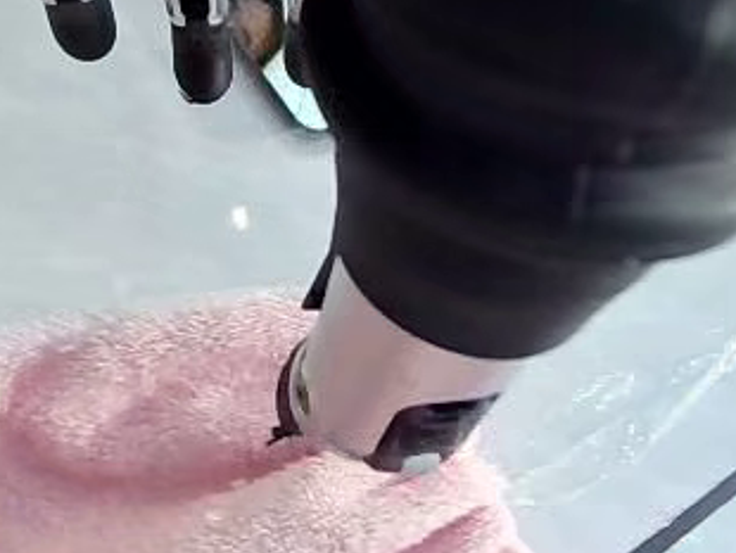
- camera-to-pixel column 654, row 79 distance: 6.2 centimetres
- camera-to-pixel column 447, row 264 distance: 8.5 centimetres
- camera-to-pixel column 433, row 340 distance: 9.6 centimetres
- camera-to-pixel column 476, row 27 distance: 6.1 centimetres
- camera-to-pixel column 585, row 103 distance: 6.5 centimetres
- camera-to-pixel column 480, row 326 distance: 9.3 centimetres
- distance from camera to pixel column 708, row 84: 6.3 centimetres
